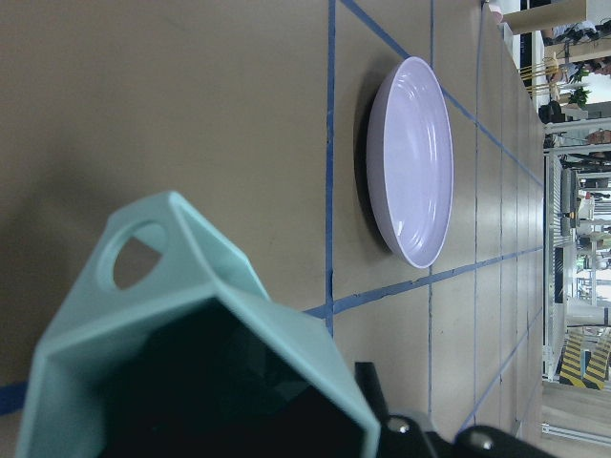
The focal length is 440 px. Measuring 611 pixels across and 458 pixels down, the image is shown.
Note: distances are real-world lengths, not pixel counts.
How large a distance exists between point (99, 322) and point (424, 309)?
45.5cm

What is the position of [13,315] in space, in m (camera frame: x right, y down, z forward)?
(-0.099, 0.028, 0.148)

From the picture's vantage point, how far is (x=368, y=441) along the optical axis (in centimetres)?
10.6

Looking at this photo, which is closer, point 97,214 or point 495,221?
point 97,214

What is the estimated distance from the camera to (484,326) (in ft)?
2.623

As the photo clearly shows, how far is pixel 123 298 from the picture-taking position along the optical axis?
0.110 m

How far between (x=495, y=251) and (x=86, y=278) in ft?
2.892

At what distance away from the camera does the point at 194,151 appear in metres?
0.217

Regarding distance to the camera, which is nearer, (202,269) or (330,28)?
(202,269)

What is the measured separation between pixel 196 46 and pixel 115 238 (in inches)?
4.95

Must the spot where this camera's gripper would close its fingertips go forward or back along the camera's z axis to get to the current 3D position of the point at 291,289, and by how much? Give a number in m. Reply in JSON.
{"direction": "forward", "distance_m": 0.127}

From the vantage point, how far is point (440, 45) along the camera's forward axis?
1.858ft

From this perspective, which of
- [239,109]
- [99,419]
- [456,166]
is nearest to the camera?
[99,419]

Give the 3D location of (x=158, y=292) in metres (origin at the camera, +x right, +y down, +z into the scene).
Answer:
(-0.036, 0.015, 0.107)

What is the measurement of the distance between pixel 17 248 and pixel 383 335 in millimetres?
328

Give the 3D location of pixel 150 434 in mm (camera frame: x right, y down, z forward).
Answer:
(-39, 51, 110)

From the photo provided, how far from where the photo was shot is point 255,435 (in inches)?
4.39

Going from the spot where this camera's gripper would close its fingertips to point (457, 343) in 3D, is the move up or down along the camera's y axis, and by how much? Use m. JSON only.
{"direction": "down", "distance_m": 0.107}

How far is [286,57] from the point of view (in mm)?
282

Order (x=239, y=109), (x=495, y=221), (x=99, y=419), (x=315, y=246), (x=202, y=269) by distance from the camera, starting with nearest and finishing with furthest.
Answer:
(x=202, y=269) → (x=99, y=419) → (x=239, y=109) → (x=315, y=246) → (x=495, y=221)

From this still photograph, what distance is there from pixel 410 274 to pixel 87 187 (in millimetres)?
367

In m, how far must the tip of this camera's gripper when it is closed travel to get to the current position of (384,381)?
0.276

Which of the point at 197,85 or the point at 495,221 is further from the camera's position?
the point at 495,221

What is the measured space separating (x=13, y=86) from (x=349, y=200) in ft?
0.808

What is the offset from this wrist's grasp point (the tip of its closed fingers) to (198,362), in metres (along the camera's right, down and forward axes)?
(-0.054, -0.007, 0.008)

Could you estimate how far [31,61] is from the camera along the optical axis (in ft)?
0.502

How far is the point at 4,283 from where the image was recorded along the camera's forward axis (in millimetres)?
146
